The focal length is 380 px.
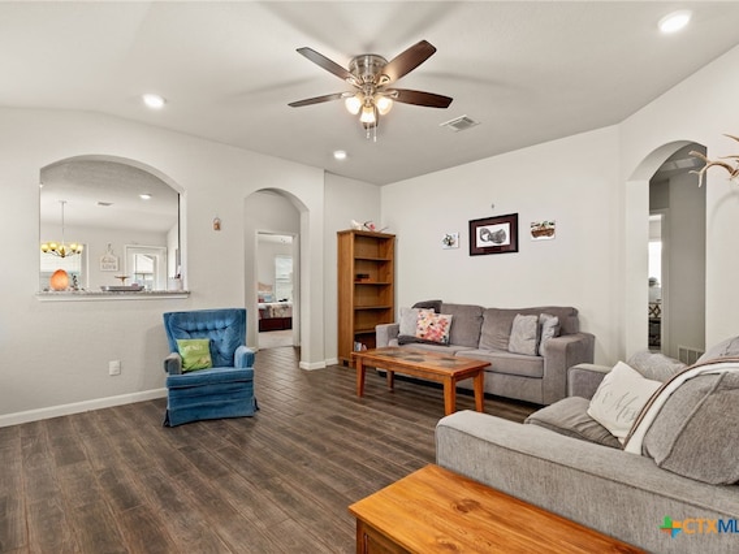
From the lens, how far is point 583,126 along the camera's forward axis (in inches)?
160

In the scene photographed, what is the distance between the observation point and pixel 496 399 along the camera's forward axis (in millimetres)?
3951

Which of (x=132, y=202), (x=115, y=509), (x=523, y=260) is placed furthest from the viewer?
(x=132, y=202)

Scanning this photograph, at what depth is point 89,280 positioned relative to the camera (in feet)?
27.8

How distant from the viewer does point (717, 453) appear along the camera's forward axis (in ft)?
3.04

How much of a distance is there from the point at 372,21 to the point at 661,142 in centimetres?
275

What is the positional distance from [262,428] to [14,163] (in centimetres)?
308

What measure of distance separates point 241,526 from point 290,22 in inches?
111

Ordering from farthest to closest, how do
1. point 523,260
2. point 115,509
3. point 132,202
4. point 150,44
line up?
point 132,202 → point 523,260 → point 150,44 → point 115,509

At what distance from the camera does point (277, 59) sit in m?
2.64

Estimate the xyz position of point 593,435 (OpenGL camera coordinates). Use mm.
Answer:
(1020, -720, -1766)

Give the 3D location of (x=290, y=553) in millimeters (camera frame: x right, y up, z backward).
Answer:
(-351, -1224, -1658)

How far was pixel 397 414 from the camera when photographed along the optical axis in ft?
11.2

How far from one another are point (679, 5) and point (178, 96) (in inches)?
139

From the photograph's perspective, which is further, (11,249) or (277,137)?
(277,137)

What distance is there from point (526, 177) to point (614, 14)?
2.45 metres

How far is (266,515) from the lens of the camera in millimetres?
1922

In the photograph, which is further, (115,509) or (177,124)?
(177,124)

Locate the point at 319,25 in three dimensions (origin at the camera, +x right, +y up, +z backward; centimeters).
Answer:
(-31, 155, -231)

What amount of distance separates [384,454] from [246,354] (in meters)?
1.56

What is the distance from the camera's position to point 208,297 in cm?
415

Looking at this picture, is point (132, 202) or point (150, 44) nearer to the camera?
point (150, 44)

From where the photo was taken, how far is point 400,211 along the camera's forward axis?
6092mm
